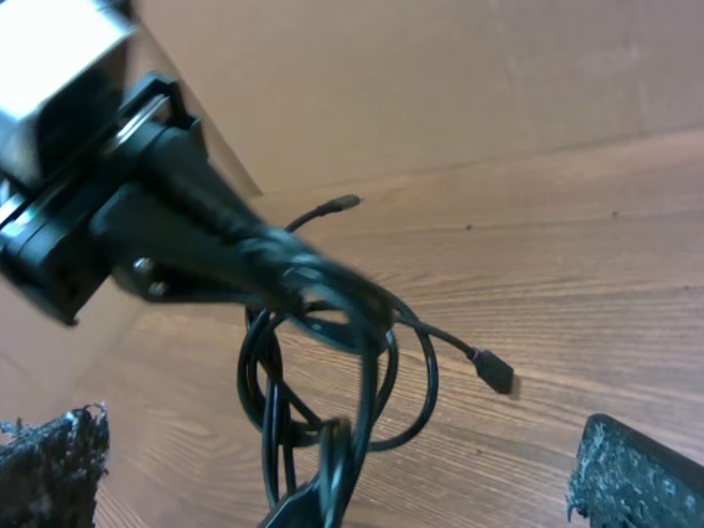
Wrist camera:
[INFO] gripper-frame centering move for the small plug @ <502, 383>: Right 140 millimetres / down 215 millimetres.
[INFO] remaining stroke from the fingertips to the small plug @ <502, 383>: 284 millimetres.
